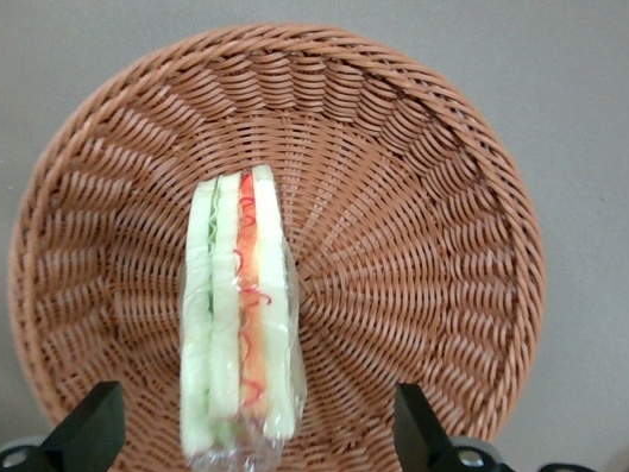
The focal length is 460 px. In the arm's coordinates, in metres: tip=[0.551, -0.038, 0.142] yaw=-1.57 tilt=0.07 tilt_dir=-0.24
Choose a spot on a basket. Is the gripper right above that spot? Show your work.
Basket: pixel (413, 236)
Going straight down, the gripper lands at: (266, 358)
Offset right in the picture ≈ 0.089 m
Offset up in the picture ≈ 0.043 m
Picture right, in the arm's axes = (cos(yaw), sin(yaw)) = (cos(-1.57), sin(-1.57)) = (0.001, -1.000)
Picture up, in the arm's axes = (-sin(yaw), cos(yaw)) = (1.000, 0.001)
Move = offset right * picture right + offset up * picture up = 0.089 * (0.001, -1.000) + 0.043 * (1.000, 0.001) = (0.043, -0.089) m
Goal = tip + move = (0.551, -0.038) + (0.043, -0.089) = (0.594, -0.127) m
Distance to move = sqrt(0.043^2 + (-0.089)^2) = 0.099 m
Lined up (within 0.02 m)? 0.099 >= 0.02, so no
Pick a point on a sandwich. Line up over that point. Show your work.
Sandwich: pixel (237, 321)
Going straight down, the gripper lands at: (266, 358)
Offset right in the picture ≈ -0.013 m
Offset up in the picture ≈ 0.013 m
Picture right, in the arm's axes = (cos(yaw), sin(yaw)) = (cos(-1.57), sin(-1.57)) = (0.001, -1.000)
Picture up, in the arm's axes = (-sin(yaw), cos(yaw)) = (1.000, 0.001)
Move = offset right * picture right + offset up * picture up = -0.013 * (0.001, -1.000) + 0.013 * (1.000, 0.001) = (0.013, 0.013) m
Goal = tip + move = (0.551, -0.038) + (0.013, 0.013) = (0.564, -0.025) m
Distance to move = sqrt(0.013^2 + 0.013^2) = 0.018 m
Lined up before moving (within 0.02 m)? 0.018 < 0.02, so yes
